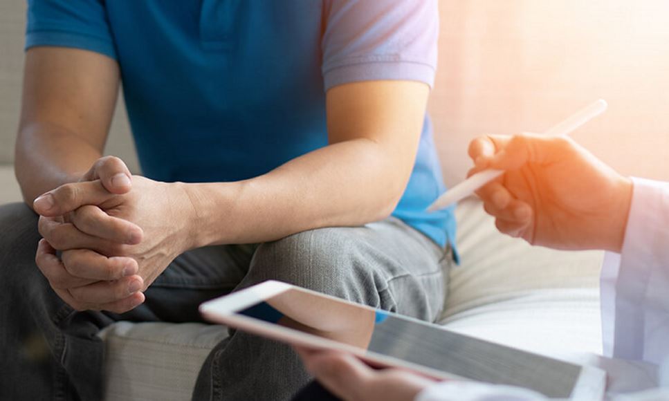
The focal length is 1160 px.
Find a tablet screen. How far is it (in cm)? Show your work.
Pixel: (414, 343)
Opposite edges: (239, 310), (574, 381)
Apparent size = sqrt((574 - 239)^2 + (381 - 310)^2) = 342 px
Actual size: about 20.0 cm
Distance = focal length * actual size / apparent size = 1160 * 20.0 / 342 = 67.8 cm
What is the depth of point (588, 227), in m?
0.863
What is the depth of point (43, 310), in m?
0.982
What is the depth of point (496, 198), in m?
0.879
